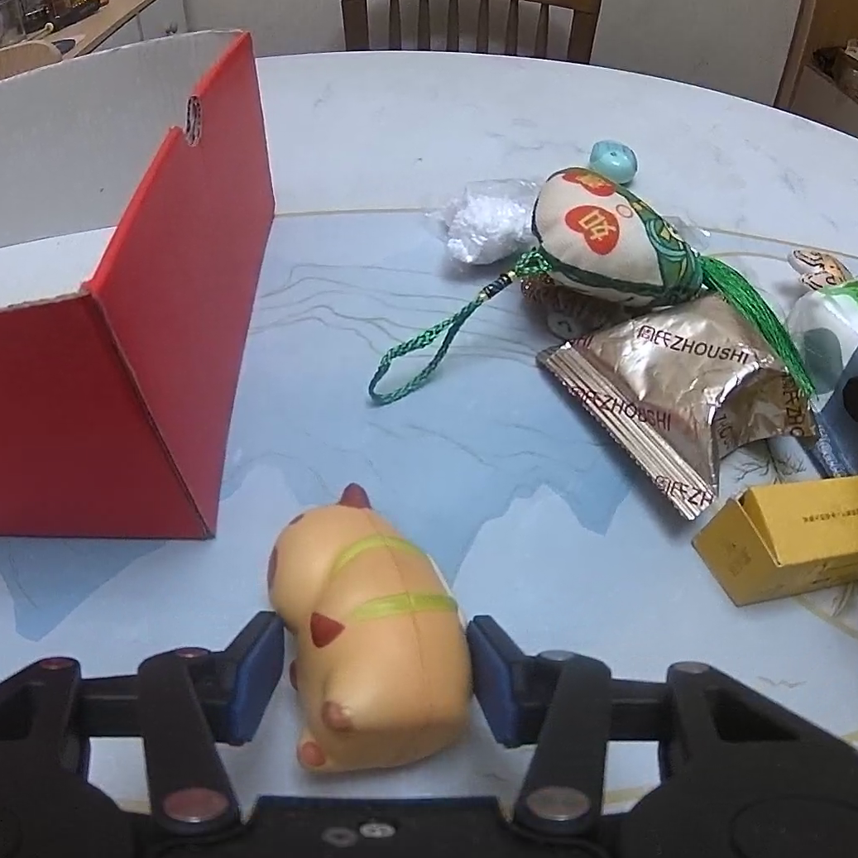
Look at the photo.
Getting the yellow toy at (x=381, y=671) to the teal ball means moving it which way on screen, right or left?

right

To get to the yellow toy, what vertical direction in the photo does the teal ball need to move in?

down

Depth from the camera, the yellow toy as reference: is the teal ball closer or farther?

farther

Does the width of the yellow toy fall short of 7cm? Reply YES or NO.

YES

